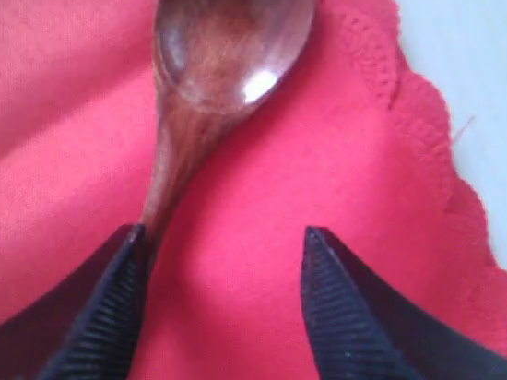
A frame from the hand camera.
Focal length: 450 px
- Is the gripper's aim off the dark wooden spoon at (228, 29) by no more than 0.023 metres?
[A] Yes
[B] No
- B
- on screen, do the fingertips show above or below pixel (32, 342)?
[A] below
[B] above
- B
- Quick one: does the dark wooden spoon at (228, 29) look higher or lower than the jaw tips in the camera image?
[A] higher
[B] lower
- A
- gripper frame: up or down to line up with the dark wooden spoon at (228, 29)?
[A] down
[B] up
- B
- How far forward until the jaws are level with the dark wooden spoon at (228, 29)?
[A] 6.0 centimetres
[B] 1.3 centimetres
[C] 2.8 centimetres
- C
